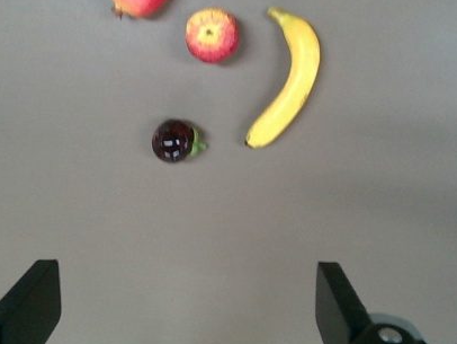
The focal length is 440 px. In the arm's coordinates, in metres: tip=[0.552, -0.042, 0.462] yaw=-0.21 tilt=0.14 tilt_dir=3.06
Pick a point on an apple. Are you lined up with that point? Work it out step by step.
Apple: pixel (213, 31)
Going straight down, the gripper lands at: (251, 130)
Gap right in the picture ≈ -0.046 m
Gap up in the picture ≈ 0.132 m
Picture right, in the arm's axes = (cos(yaw), sin(yaw)) = (cos(-0.21), sin(-0.21)) = (0.978, -0.208)
Picture up, in the arm's axes = (-sin(yaw), cos(yaw)) = (0.208, 0.978)
Move = gap right · picture right + gap up · picture up = -0.046 · (0.978, -0.208) + 0.132 · (0.208, 0.978) = (-0.018, 0.139) m
New position = tip + move = (0.552, -0.042) + (-0.018, 0.139) = (0.534, 0.097) m
Distance to move = √((-0.018)² + 0.139²) = 0.140 m
Lined up (within 0.02 m)? 0.140 ≥ 0.02, so no
